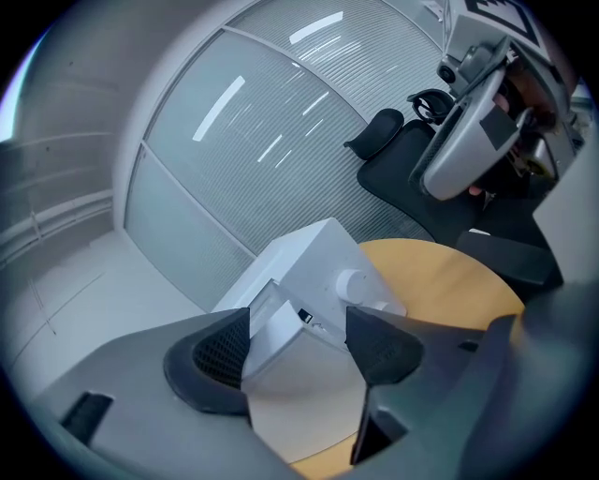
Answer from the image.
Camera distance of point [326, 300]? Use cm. Roughly 14.0 centimetres from the viewpoint.
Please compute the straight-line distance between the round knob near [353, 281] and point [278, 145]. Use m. 0.821 metres
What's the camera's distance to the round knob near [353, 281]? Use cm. I'd estimate 13.9 centimetres.
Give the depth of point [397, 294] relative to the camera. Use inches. Estimated at 10.5 inches.
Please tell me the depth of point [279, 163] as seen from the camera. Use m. 0.745 metres, roughly.
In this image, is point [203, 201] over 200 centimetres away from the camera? no
